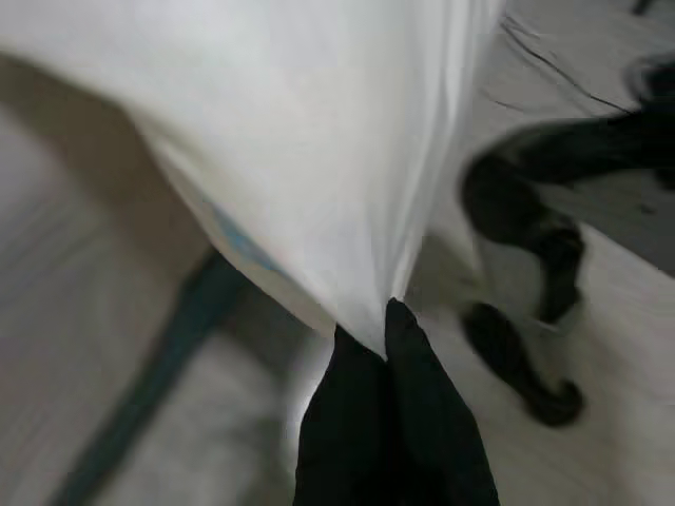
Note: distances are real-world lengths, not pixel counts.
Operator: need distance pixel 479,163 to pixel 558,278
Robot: around 12.5 centimeters
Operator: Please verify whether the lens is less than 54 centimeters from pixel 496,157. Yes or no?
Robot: yes
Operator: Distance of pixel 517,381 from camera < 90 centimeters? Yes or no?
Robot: yes
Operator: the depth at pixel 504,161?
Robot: around 33.4 centimeters
